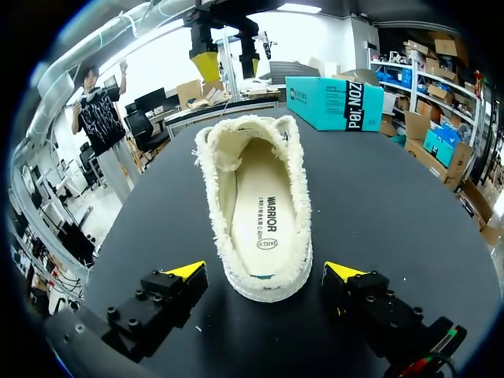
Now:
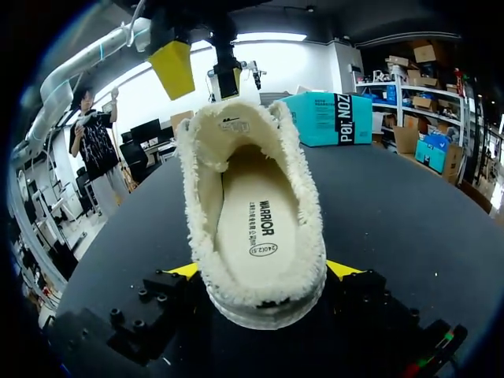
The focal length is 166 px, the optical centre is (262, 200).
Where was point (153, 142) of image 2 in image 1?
[158, 110]
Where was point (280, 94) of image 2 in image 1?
[291, 64]
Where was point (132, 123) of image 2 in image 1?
[137, 94]
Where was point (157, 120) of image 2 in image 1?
[162, 89]
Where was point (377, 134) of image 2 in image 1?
[388, 114]
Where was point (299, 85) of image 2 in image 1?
[311, 56]
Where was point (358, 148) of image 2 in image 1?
[365, 136]
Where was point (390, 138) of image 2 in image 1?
[401, 120]
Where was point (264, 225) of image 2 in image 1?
[269, 222]
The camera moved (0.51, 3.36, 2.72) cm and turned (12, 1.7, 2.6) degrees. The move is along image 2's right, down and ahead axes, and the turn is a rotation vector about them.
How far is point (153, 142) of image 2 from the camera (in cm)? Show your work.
In image 1: (158, 110)
Lens distortion: too large to triangulate
Depth by eye ≈ 264.9 cm
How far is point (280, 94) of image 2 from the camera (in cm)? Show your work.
In image 1: (291, 64)
Lens distortion: too large to triangulate
Depth by eye ≈ 278.0 cm
